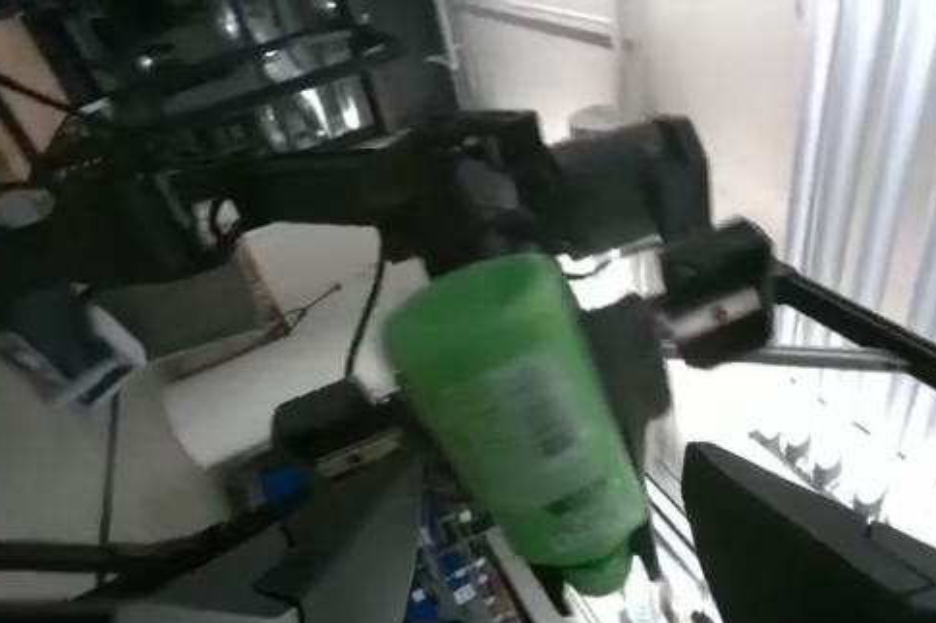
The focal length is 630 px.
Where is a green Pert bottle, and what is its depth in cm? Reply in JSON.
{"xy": [485, 340], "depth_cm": 11.3}
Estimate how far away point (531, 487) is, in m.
0.135
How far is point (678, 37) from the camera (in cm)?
252.6
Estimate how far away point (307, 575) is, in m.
0.062
